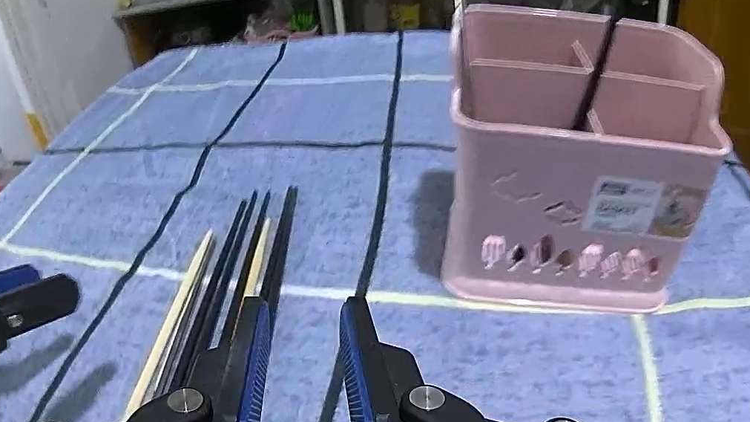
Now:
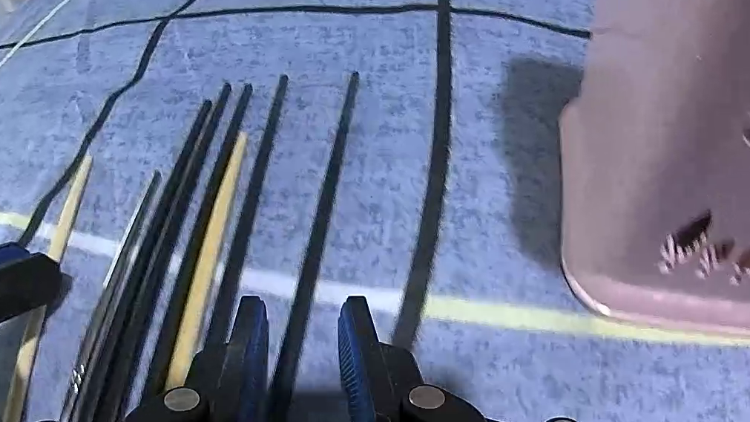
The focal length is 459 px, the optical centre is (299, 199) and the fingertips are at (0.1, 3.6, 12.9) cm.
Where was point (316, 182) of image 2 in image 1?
[310, 242]
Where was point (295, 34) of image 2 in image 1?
[296, 161]
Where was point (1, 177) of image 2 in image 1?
[98, 239]
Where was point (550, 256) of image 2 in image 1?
[435, 272]
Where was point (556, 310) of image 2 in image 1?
[435, 296]
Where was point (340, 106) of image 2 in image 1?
[323, 203]
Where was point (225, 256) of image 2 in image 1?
[261, 279]
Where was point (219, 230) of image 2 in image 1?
[258, 268]
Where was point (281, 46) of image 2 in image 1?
[287, 168]
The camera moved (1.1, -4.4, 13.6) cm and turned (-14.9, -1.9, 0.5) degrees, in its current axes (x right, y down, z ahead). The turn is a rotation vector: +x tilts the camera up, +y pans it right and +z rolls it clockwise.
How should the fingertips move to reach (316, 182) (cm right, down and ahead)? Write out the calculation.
Match in image 1: (310, 242)
Lens distortion: small
With the camera's turn undone = (310, 242) rotated by (14.9, 1.9, -0.5) degrees = (325, 122)
Shift in y = 122 − 182 = -60 px
Pixels from centre = 122 − 199 = -77 px
Depth = (focal length × move down − pixels from centre × move ahead) ÷ shift = (459 × (-4.4) − (-77) × 13.6) ÷ (-60) = (-2019.6 − (-1047.2)) ÷ (-60) = -972.4 ÷ (-60) = 16.2 cm
Right of the camera = (x − centre x) × depth ÷ focal length = (316 − 299) × 16.2 ÷ 459 = 0.6 cm
Down from the camera = (y − centre y) × depth ÷ focal length = (182 − 199) × 16.2 ÷ 459 = -0.6 cm
From the fingertips = (right, down, depth) − fingertips = (0.6, -0.6, 16.2) − (0.1, 3.6, 12.9) = (0.5, -4.2, 3.3) cm
Would the fingertips close on that exact spot? no
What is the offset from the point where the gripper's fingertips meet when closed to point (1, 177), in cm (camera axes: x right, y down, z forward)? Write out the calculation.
Match in image 1: (98, 239)
Lens distortion: too large to triangulate
Depth by eye ≈ 20.8 cm
Right of the camera ≈ -16.0 cm
Down from the camera ≈ -1.2 cm
From the fingertips = (right, down, depth) − fingertips = (-16.0, -1.2, 20.8) − (0.1, 3.6, 12.9) = (-16.1, -4.8, 7.9) cm
Would the fingertips close on that exact spot? no
